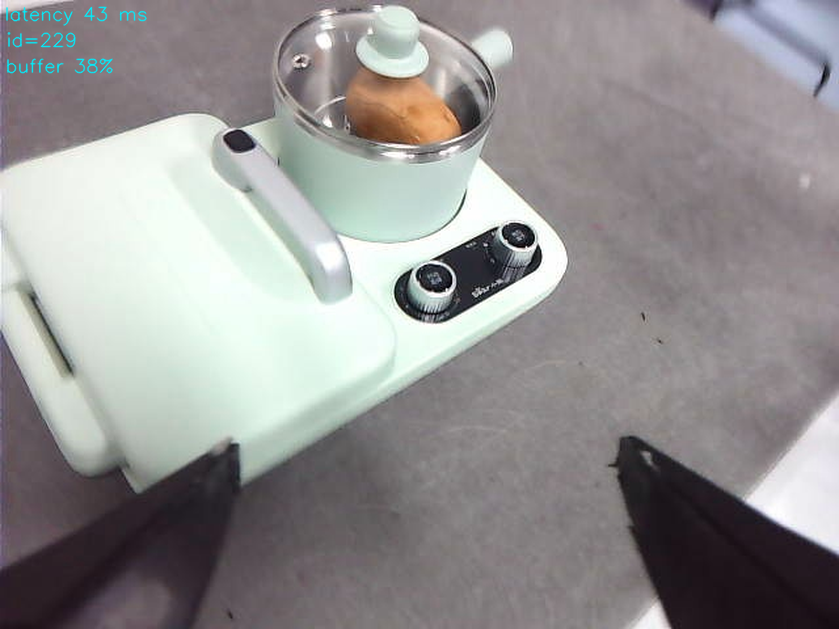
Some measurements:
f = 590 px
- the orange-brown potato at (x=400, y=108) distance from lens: 41.7 cm
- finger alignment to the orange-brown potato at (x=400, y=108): 2.1 cm to the left, then 6.1 cm up
